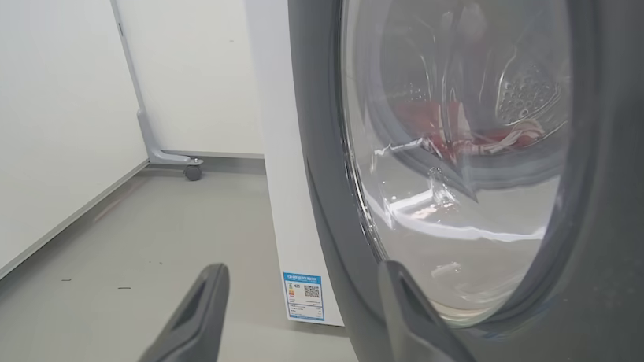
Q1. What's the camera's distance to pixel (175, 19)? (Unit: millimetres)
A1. 984 millimetres

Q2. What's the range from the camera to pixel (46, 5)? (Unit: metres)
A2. 0.811 metres

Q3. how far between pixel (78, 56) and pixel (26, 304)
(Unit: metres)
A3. 0.592 metres

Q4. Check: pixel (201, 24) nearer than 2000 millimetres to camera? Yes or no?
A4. Yes

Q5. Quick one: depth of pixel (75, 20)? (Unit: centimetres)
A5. 89.3 centimetres

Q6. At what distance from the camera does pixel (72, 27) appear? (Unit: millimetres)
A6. 886 millimetres

